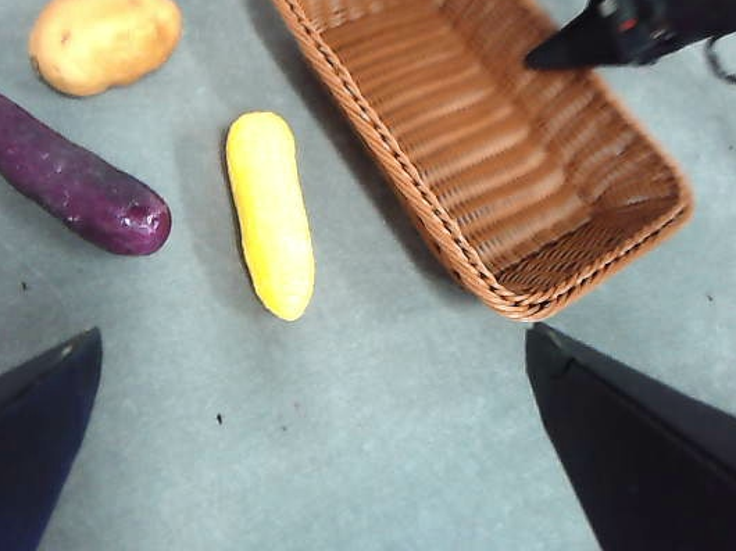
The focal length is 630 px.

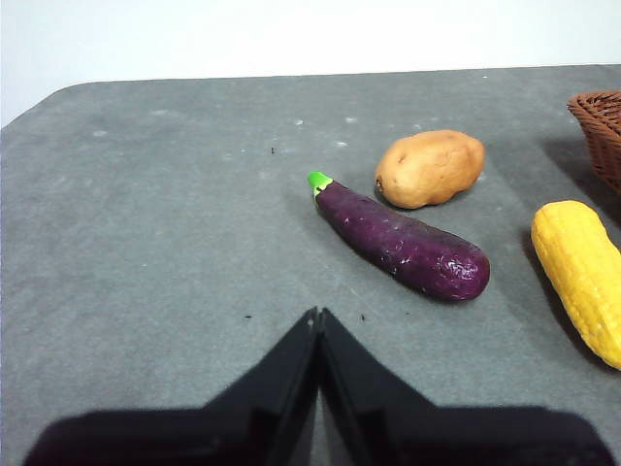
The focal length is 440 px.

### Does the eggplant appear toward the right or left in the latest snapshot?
right

